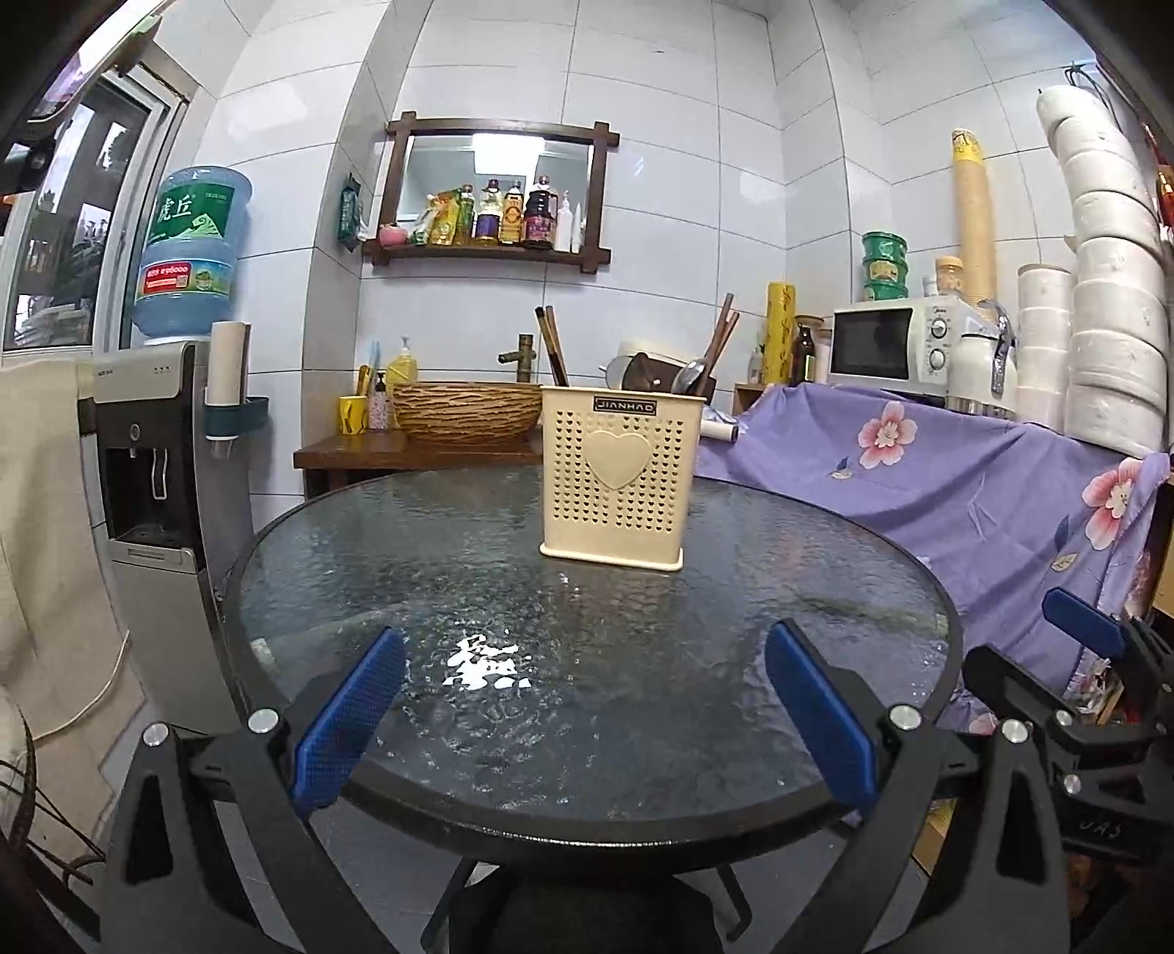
Prompt: If the camera pans left, does the microwave located at (890, 346) leave the frame later or earlier than whatever is at the centre right now?
Response: earlier

Prompt: Which half of the frame is the worse place to drop a tool that must not touch the part of the microwave located at (890, 346), left or right?
Response: right

